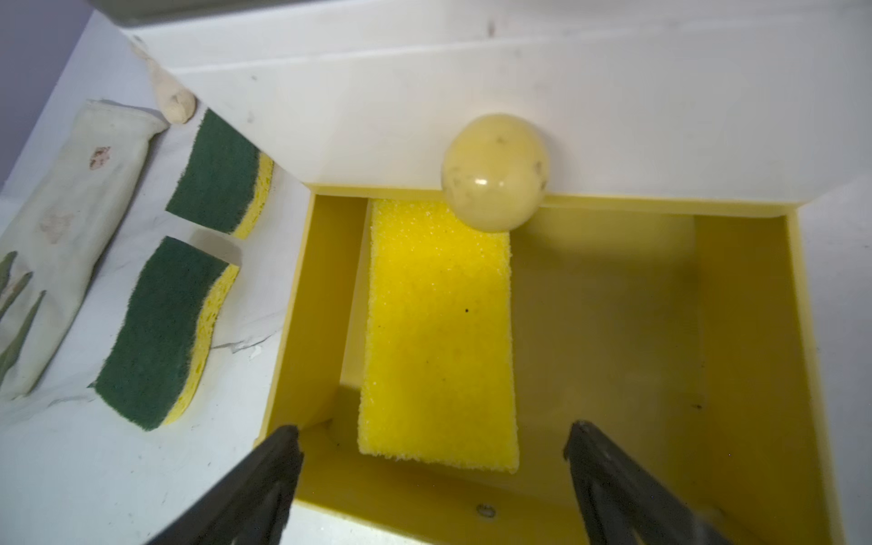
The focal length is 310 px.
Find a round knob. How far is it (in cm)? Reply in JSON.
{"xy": [495, 163], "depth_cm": 7.3}
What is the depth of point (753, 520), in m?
0.112
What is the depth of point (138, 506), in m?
0.206
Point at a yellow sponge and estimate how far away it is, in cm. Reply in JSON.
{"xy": [437, 390], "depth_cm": 13.8}
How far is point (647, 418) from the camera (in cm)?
14.9
